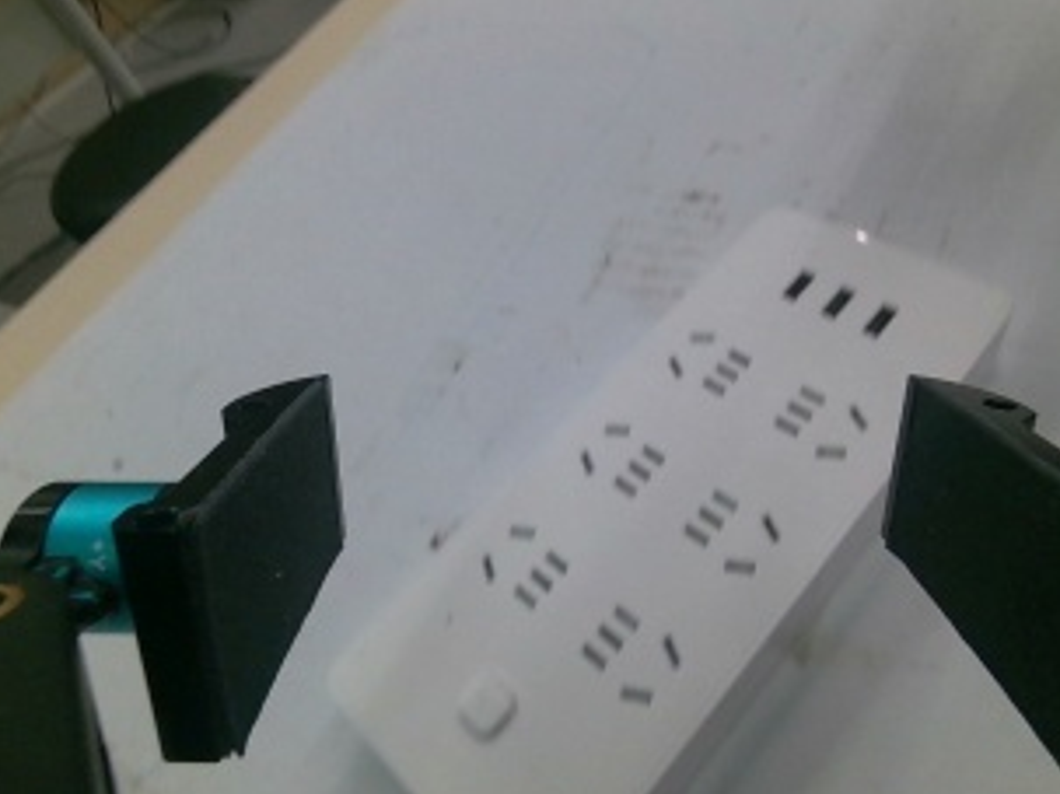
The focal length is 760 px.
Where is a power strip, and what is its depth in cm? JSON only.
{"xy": [547, 680], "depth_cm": 19.1}
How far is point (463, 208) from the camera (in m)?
0.357
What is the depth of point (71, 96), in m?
2.225
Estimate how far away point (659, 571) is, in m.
0.201
